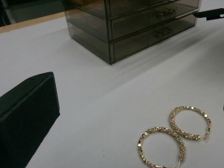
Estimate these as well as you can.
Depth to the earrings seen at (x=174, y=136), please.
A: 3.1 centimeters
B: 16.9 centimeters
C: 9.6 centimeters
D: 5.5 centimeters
B
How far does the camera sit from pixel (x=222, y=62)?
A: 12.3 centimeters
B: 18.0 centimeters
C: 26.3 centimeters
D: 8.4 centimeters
C
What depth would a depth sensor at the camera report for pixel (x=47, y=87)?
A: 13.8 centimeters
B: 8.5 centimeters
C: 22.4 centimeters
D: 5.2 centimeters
B
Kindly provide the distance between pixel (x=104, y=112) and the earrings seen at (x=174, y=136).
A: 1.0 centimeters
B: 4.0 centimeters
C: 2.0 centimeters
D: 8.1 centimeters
D
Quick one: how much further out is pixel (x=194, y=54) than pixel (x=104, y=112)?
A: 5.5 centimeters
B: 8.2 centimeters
B
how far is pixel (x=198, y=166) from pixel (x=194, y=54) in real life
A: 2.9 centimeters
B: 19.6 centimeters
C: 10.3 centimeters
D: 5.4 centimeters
B
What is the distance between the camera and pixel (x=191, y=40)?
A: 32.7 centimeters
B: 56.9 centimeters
A
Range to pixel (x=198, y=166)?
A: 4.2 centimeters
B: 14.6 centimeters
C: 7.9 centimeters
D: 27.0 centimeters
B
